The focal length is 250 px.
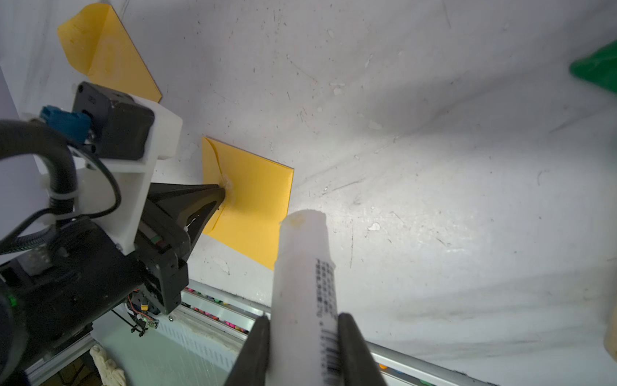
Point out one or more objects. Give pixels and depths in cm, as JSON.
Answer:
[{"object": "glue stick", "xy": [302, 263], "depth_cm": 9.1}]

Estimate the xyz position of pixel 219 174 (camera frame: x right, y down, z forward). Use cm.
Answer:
(-9.5, -1.9, 25.8)

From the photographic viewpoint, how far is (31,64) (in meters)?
0.389

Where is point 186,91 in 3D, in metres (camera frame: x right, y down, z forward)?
(-0.125, -0.098, 0.247)

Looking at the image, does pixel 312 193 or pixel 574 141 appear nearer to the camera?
pixel 574 141

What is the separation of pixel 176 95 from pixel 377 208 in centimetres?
23.0

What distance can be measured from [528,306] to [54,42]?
601 millimetres

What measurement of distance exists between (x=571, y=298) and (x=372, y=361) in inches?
6.51

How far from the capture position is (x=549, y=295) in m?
0.158

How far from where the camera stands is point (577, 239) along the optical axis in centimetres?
14.5

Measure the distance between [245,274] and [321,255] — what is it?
0.708 ft

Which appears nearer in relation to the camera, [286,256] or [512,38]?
[286,256]

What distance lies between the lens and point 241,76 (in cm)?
21.3

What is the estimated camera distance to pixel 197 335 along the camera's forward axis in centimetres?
37.5

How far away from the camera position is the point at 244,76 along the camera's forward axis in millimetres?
211

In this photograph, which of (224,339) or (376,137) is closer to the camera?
(376,137)

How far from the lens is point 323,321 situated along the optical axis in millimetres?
81

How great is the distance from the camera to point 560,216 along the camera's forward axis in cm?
14.5
